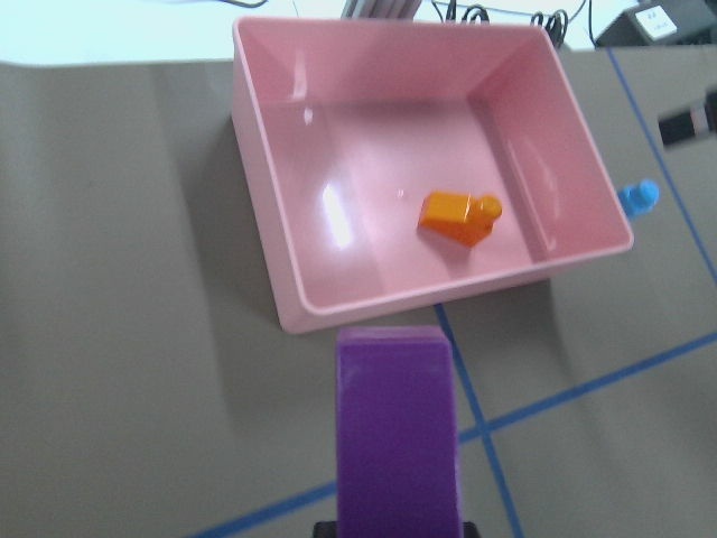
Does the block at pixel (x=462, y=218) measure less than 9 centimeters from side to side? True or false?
true
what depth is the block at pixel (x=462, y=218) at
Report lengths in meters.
0.498
